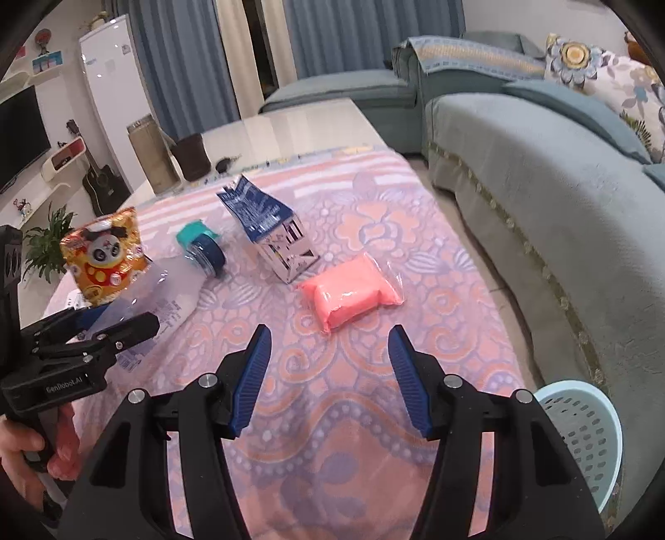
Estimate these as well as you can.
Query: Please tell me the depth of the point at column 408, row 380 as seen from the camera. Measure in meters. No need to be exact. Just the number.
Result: 0.09
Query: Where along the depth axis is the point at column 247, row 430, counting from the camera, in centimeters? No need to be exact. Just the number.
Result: 13
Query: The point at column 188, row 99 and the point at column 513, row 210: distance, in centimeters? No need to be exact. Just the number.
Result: 259
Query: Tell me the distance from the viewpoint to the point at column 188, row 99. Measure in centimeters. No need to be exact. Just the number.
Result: 171
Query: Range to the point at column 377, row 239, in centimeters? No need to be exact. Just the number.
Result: 23
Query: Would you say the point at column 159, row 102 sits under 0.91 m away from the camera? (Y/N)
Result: N
